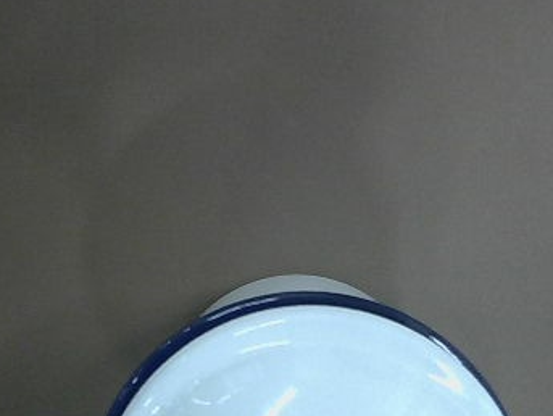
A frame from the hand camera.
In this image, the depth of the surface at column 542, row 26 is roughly 28.5 cm.
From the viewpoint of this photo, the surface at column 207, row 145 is 28.6 cm away.
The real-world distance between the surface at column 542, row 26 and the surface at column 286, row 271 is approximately 13.5 cm.
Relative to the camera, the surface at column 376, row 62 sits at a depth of 28.5 cm.
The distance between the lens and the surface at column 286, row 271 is 28.7 cm.
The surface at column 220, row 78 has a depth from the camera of 28.6 cm.
